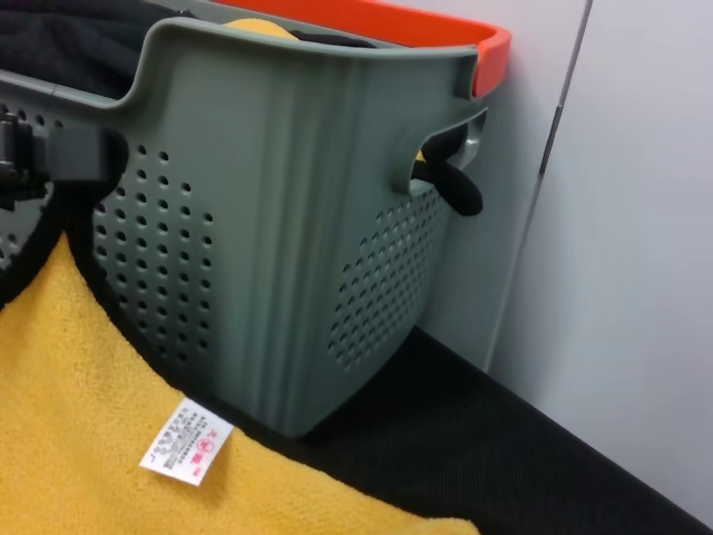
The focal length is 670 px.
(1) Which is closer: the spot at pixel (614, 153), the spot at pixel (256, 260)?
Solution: The spot at pixel (256, 260) is the nearer one.
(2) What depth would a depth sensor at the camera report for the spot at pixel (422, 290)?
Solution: Roughly 16.9 in.
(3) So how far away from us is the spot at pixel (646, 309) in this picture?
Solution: Depth: 15.9 in.
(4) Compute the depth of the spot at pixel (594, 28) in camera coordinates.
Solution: 15.2 in from the camera.
